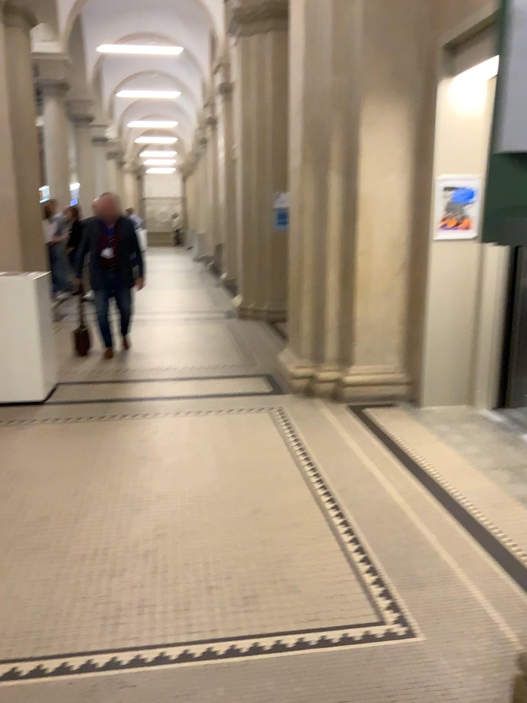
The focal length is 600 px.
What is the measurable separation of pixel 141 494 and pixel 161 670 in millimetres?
1307

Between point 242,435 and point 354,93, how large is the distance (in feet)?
8.81

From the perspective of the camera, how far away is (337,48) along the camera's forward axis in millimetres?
4445

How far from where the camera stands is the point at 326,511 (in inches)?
118

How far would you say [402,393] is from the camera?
4799 millimetres

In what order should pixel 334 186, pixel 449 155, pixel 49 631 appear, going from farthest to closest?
pixel 334 186, pixel 449 155, pixel 49 631

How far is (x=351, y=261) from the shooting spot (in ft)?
15.6

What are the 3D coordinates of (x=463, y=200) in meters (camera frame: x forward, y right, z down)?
(4.31, 1.45, -1.09)

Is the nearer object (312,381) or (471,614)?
(471,614)

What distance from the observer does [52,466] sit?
356 centimetres

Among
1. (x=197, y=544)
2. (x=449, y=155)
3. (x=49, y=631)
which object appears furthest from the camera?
(x=449, y=155)

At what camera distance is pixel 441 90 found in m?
4.27

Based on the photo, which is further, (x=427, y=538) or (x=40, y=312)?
(x=40, y=312)

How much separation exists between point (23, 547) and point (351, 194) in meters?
3.38

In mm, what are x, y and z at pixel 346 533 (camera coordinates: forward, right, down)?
(2790, 386, 850)

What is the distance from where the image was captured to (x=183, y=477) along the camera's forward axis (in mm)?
3394

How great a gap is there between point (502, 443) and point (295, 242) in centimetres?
224

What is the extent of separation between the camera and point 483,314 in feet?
14.8

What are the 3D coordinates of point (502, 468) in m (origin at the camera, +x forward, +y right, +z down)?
(3.51, 1.41, 0.69)

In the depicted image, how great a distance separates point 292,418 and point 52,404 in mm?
1900

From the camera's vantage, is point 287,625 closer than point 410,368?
Yes

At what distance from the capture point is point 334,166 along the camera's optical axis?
15.2 ft

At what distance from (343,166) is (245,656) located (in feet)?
12.0
